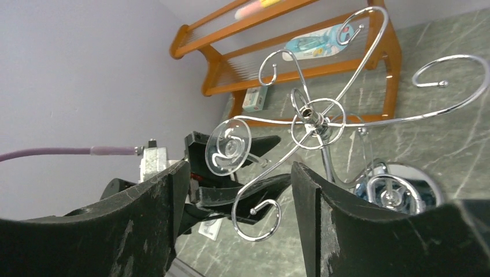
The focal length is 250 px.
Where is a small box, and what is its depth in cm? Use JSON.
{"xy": [254, 100], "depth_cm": 76.6}
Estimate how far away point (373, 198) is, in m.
0.47
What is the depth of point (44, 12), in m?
0.59
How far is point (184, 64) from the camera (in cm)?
84.6
